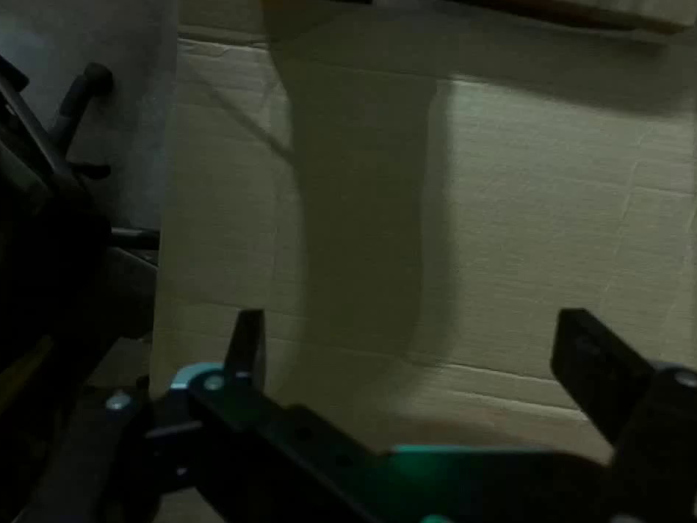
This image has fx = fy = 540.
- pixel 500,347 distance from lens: 515 mm
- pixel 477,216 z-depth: 493 mm
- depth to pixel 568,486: 91 mm
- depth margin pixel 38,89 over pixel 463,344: 772 mm
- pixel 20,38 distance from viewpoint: 1270 mm
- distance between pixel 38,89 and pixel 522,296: 1296 mm
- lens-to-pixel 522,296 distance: 505 mm
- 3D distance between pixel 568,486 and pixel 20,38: 1561 mm
